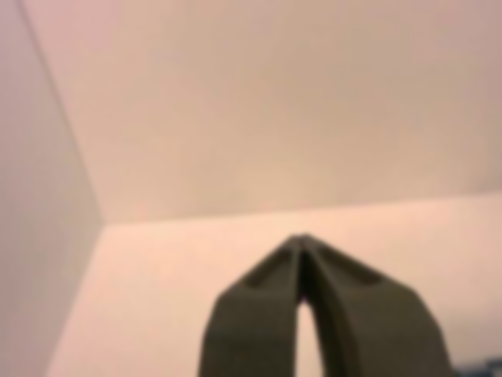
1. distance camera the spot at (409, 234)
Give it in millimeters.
637 mm
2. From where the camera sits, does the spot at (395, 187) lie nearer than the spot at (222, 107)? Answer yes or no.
no
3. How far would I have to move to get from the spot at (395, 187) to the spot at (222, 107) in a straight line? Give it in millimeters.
389 mm
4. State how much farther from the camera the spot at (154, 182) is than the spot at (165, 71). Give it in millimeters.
114 mm
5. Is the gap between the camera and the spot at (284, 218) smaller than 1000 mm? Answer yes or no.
yes
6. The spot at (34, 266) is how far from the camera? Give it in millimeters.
498 mm
